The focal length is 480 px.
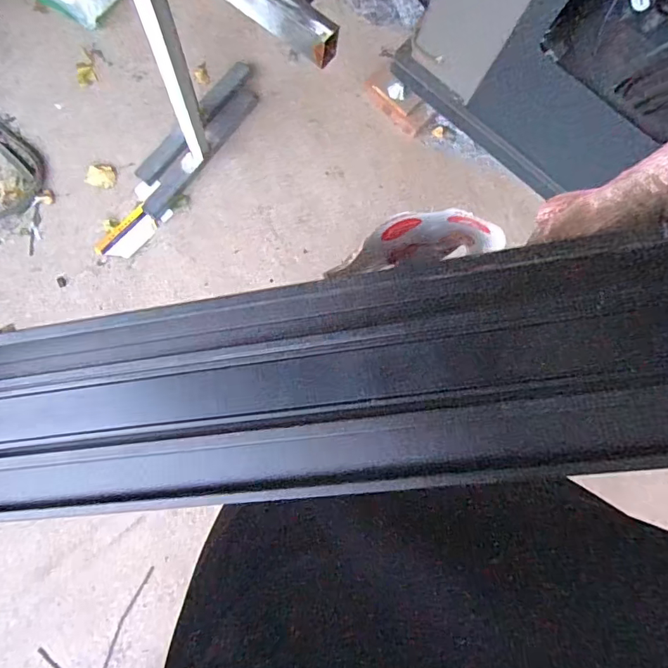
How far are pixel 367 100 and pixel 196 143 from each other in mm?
611

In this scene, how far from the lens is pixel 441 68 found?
1299 mm

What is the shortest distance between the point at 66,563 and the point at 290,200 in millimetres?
1274

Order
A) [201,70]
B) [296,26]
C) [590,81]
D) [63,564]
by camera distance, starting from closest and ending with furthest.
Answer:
[296,26] < [590,81] < [63,564] < [201,70]

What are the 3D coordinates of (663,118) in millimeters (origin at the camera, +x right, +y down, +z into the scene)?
(705, -466, 1069)

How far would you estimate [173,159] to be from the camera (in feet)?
4.76

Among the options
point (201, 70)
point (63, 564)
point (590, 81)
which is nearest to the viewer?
point (590, 81)

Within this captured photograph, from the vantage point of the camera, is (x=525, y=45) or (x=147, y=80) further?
(x=147, y=80)

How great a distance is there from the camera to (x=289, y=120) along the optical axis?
5.108 ft

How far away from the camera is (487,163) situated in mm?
1564

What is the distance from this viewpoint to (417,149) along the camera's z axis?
1579mm

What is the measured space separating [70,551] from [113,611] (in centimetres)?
20.8

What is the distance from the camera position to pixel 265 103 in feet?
5.04

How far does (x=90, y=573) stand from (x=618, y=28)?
1.89 meters

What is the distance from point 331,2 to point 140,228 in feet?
3.42

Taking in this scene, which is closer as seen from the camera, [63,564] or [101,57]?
[63,564]

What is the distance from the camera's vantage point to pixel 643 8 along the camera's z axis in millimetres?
981

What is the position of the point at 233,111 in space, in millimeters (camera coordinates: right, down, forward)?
(-327, -719, 1507)

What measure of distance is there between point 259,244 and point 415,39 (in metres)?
0.69

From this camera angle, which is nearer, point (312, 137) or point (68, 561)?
point (68, 561)

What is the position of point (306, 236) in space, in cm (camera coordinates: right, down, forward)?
(-9.0, -30.6, 148.4)

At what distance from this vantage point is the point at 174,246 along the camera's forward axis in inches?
58.01

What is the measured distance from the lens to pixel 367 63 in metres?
1.62
